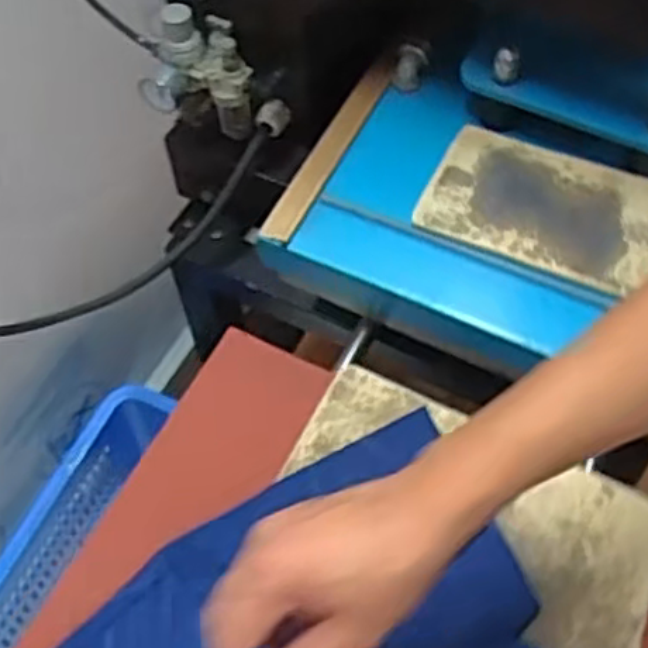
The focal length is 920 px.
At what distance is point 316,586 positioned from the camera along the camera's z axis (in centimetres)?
47.7

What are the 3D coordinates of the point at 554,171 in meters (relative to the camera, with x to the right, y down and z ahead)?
(0.195, -0.129, 0.754)

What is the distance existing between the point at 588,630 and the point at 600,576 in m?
0.036

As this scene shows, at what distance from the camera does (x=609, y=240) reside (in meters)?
0.721

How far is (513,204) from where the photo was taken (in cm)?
74.6

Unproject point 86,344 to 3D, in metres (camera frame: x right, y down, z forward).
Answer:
(-0.298, 0.019, 1.225)

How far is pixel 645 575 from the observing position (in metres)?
0.656

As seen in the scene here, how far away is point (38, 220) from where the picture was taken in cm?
98.2

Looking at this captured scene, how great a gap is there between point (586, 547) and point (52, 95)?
0.651 metres

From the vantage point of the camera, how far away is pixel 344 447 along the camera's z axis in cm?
70.8

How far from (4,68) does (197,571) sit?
50.1 centimetres

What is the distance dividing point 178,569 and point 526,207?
376 millimetres

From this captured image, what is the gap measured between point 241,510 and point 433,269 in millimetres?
226

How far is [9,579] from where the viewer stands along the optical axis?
116.8 centimetres

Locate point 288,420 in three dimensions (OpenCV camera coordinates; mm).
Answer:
(-26, 73, 757)

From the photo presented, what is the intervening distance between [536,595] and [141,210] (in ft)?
2.041

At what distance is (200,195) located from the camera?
1.022 meters

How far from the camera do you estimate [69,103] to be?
94.3 cm
